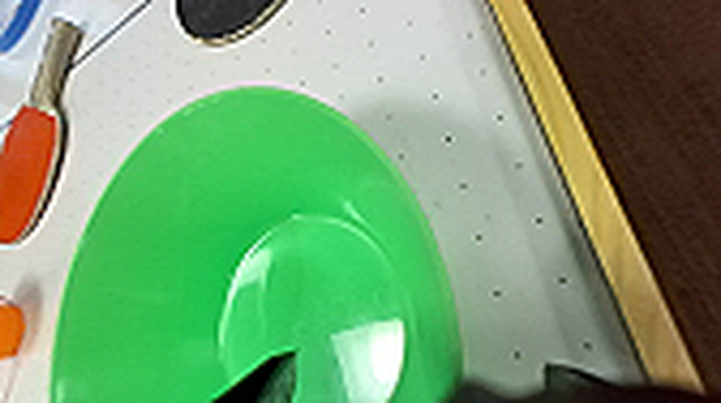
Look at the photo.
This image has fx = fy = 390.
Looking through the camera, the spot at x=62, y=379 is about 7.0 in away.
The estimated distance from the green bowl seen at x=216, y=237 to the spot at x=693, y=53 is 38.0 in.
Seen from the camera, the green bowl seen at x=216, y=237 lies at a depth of 8.4 in.
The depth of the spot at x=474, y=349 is 6.2 in.
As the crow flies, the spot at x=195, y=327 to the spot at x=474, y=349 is 5.9 in.
